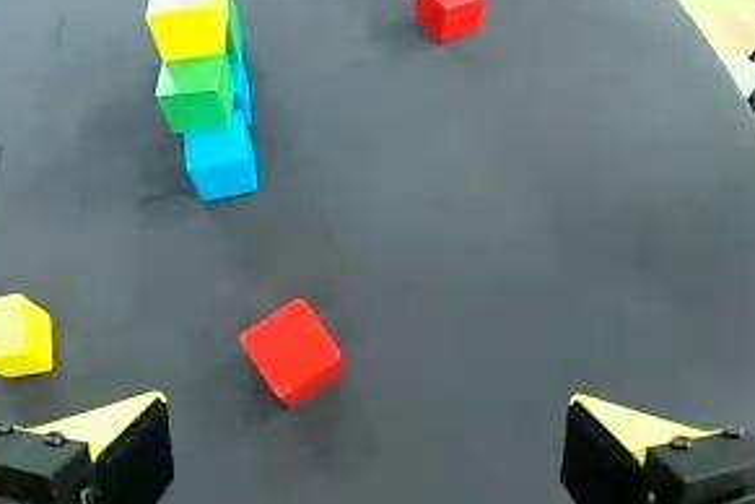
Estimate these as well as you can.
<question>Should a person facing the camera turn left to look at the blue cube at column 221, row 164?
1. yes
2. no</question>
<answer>2</answer>
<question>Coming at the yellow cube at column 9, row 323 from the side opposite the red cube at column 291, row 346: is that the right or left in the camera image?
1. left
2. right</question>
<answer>1</answer>
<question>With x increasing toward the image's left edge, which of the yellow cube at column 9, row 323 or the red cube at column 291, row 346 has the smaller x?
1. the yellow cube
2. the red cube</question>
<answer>2</answer>
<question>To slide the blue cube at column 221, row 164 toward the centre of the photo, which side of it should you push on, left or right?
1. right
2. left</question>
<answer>2</answer>
